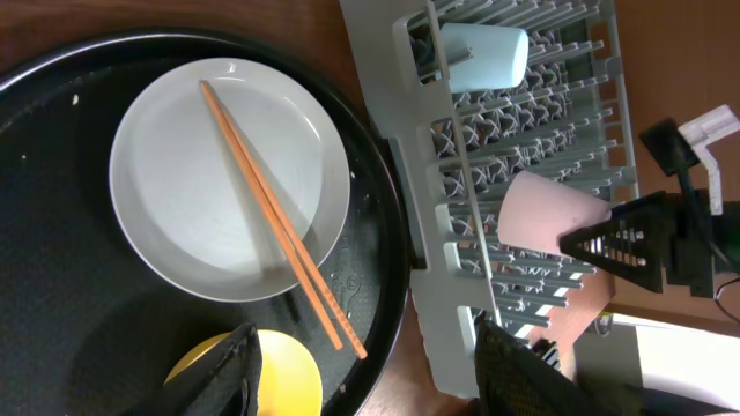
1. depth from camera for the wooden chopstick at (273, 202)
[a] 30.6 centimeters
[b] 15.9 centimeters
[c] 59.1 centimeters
[a] 30.6 centimeters
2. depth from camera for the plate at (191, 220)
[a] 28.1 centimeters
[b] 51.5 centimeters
[a] 28.1 centimeters
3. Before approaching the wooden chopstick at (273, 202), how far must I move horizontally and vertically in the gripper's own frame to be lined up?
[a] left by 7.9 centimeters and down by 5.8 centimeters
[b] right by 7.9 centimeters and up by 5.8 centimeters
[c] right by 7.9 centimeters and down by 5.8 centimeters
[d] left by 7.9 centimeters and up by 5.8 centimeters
[a] left by 7.9 centimeters and down by 5.8 centimeters
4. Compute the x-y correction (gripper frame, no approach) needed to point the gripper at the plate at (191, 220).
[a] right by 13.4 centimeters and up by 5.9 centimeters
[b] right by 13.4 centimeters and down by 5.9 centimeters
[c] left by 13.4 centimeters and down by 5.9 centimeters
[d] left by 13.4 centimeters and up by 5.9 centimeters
[c] left by 13.4 centimeters and down by 5.9 centimeters
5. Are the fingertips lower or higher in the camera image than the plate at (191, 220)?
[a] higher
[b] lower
[b] lower
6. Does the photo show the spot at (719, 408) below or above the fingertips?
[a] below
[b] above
[a] below
